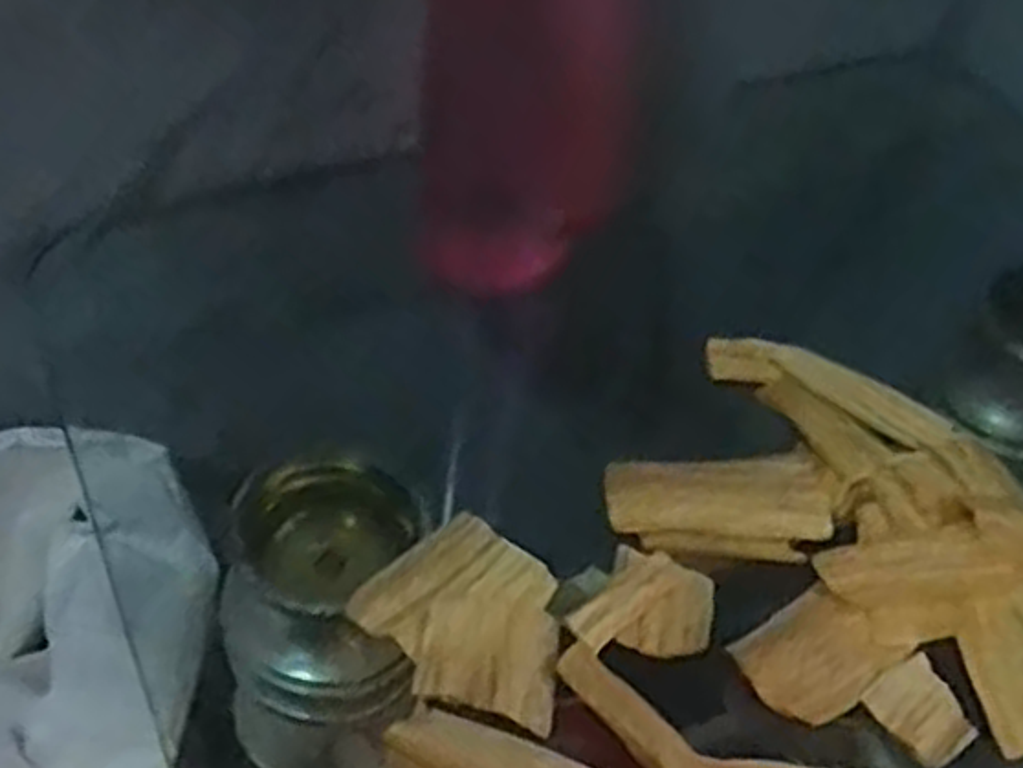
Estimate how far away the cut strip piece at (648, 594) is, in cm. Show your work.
Opposite edges: (564, 618), (713, 618)
Physical size ≈ 4.9 cm
Size in pixels = 713 − 564 = 149 px
Focal length ≈ 1220 px
Distance = focal length × physical size ÷ size in pixels = 1220 × 4.9 ÷ 149 = 40.1 cm
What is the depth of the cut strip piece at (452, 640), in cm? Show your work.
Opposite edges: (396, 559), (547, 736)
Physical size ≈ 7.6 cm
Size in pixels = √((547 − 396)² + (736 − 559)²) = 233 px
Distance = focal length × physical size ÷ size in pixels = 1220 × 7.6 ÷ 233 = 39.8 cm
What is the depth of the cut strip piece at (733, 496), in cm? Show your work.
Opposite edges: (604, 496), (830, 496)
Physical size ≈ 8.1 cm
Size in pixels = 830 − 604 = 226 px
Distance = focal length × physical size ÷ size in pixels = 1220 × 8.1 ÷ 226 = 43.7 cm
